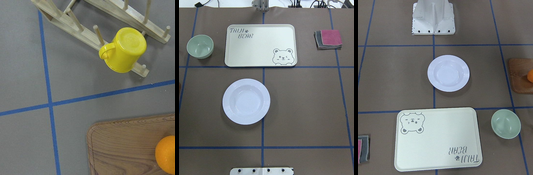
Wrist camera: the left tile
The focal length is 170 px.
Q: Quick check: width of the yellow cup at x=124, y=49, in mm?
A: 65
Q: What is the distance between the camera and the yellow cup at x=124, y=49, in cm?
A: 31.8
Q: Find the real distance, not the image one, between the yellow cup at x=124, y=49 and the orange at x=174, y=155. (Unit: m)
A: 0.225
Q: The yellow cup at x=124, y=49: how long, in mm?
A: 96
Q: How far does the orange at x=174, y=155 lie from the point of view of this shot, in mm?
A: 327
